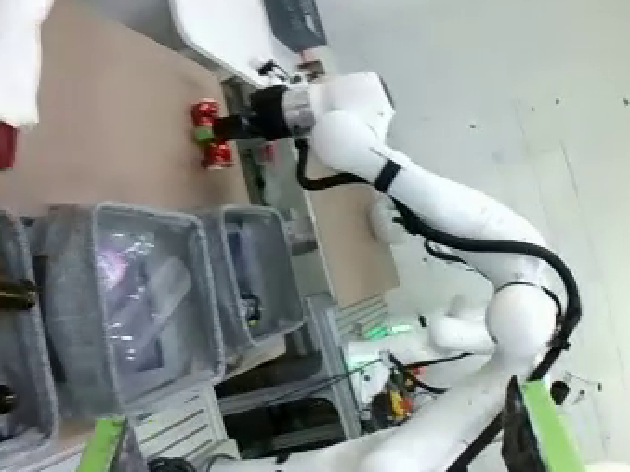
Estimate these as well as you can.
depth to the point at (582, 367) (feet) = 11.7
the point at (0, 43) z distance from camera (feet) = 1.3
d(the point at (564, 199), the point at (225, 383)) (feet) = 7.3
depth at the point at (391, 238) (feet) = 10.7
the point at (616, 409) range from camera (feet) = 11.5
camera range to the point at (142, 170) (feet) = 3.2
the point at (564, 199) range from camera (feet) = 11.7
